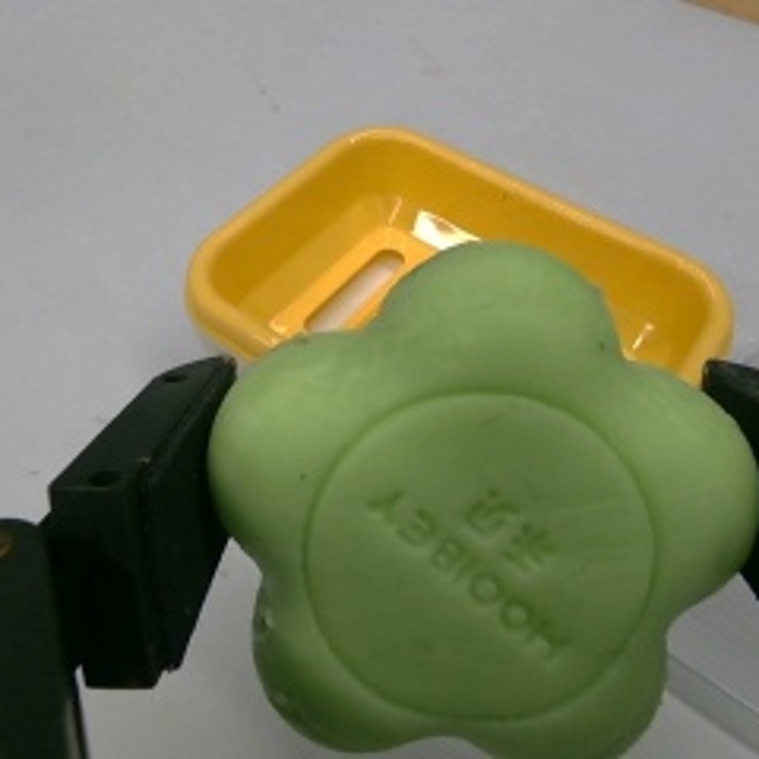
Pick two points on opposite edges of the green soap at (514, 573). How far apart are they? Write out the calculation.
True size ~ 5.6 cm
Opposite edges: (280, 351), (653, 706)
Size in pixels = sqrt((653 - 280)**2 + (706 - 351)**2) = 515 px
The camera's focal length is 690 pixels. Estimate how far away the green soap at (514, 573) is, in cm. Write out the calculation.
Distance = focal length * true size / size in pixels = 690 * 5.6 / 515 = 7.5 cm
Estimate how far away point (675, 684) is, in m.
0.157
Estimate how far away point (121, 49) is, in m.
0.307
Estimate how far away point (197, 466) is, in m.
0.079
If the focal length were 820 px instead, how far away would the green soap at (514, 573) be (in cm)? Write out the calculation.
Distance = focal length * true size / size in pixels = 820 * 5.6 / 515 = 8.9 cm
